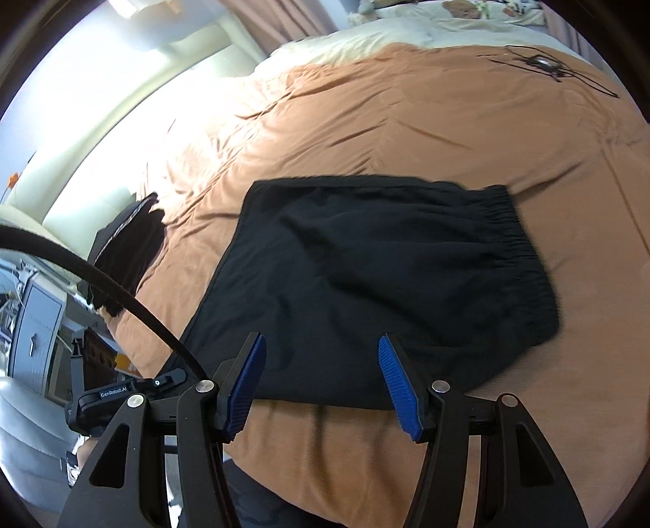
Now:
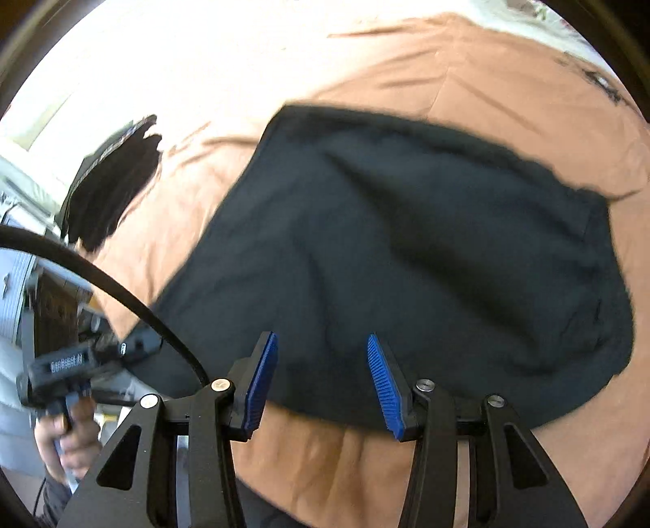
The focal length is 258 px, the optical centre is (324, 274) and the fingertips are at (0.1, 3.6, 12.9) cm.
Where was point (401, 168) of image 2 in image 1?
[335, 219]
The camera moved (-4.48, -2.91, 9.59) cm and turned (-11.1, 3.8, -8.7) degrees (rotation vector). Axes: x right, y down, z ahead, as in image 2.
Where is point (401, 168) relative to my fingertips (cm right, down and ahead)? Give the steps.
Same point in image 1: (335, 219)
Lens distortion: too large to triangulate
Depth by eye ≈ 19.9 cm
Right of the camera ≈ 6.6 cm
Down from the camera ≈ -9.0 cm
Offset = (right, down, depth) - fingertips = (6.6, -9.0, 19.9) - (0.1, 3.6, 12.9) = (6.5, -12.6, 7.0) cm
Between the fingers? no
